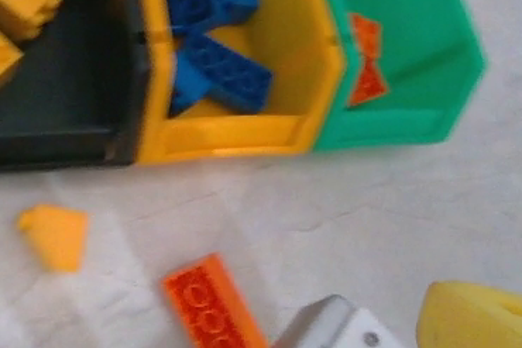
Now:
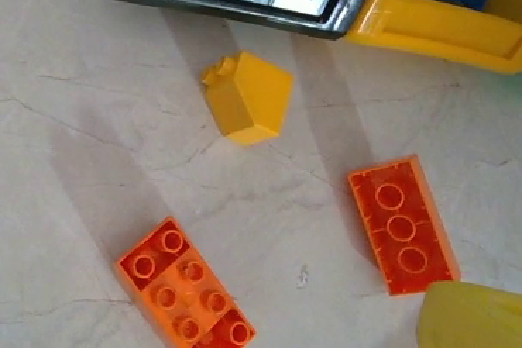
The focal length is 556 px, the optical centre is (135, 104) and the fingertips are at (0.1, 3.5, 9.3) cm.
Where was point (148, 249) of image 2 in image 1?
out of view
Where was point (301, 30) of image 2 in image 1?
[95, 165]
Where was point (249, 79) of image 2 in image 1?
[44, 228]
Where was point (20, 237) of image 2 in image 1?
out of view
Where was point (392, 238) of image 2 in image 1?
[206, 331]
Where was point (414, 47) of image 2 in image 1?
[200, 156]
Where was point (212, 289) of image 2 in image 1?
out of view
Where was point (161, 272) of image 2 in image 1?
out of view
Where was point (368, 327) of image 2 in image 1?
out of view
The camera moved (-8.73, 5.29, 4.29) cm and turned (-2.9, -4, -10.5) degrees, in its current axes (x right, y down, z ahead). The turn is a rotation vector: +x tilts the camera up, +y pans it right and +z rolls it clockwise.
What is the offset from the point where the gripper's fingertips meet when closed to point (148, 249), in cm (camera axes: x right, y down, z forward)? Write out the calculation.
Same point in image 1: out of view, so can't triangulate
Depth: about 23.4 cm
Right of the camera = (x - centre x) * depth / focal length = (148 - 135) * 23.4 / 556 = 0.5 cm
Down from the camera = (y - centre y) * depth / focal length = (249 - 104) * 23.4 / 556 = 6.1 cm
From the fingertips = (right, down, depth) - fingertips = (0.5, 6.1, 23.4) - (0.1, 3.5, 9.3) = (0.4, 2.6, 14.1) cm
Would closing now pinch that exact spot? no
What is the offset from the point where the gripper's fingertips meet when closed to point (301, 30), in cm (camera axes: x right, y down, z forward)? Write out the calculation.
Same point in image 1: (95, 165)
Lens distortion: small
Without the rotation = (95, 165) rotated by (2.9, 4, 10.5) degrees = (126, 132)
Shift in x = 126 - 301 = -175 px
Pixels from centre = 126 - 135 = -9 px
Depth = (focal length * move right - pixels from centre * move ahead) / shift = (556 * (-8.73) - (-9) * 4.29) / (-175) = (-4853.88 - (-38.61)) / (-175) = -4815.27 / (-175) = 27.5 cm
Right of the camera = (x - centre x) * depth / focal length = (301 - 135) * 27.5 / 556 = 8.2 cm
Down from the camera = (y - centre y) * depth / focal length = (30 - 104) * 27.5 / 556 = -3.7 cm
From the fingertips = (right, down, depth) - fingertips = (8.2, -3.7, 27.5) - (0.1, 3.5, 9.3) = (8.1, -7.2, 18.2) cm
Would closing now pinch that exact spot? no
